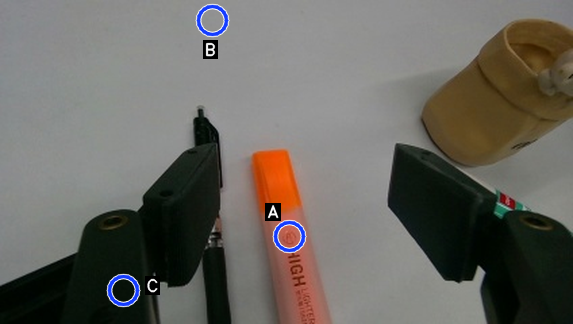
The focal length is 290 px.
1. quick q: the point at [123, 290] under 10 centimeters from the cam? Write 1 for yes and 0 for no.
1
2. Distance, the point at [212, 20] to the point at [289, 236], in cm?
19.9 centimeters
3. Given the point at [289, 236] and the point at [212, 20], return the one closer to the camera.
The point at [289, 236]
